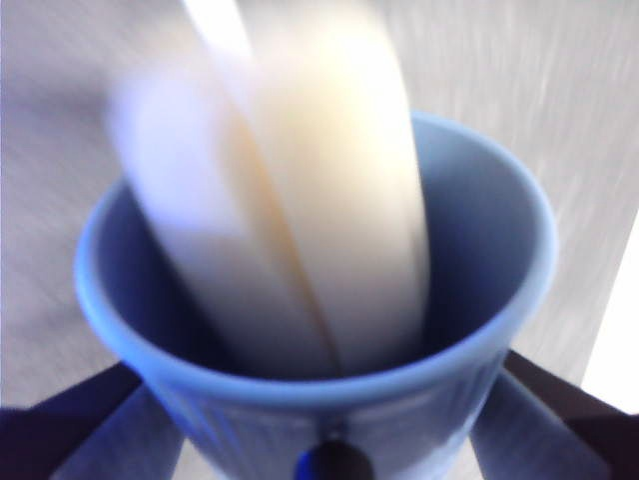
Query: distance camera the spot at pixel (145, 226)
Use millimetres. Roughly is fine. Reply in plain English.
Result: Roughly 95mm.
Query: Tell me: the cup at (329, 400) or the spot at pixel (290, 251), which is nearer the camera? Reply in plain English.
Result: The cup at (329, 400) is nearer.
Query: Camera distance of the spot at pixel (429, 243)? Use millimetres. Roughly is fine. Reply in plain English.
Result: Approximately 120mm.
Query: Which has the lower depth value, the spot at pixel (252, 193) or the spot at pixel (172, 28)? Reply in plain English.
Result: The spot at pixel (252, 193) is closest.
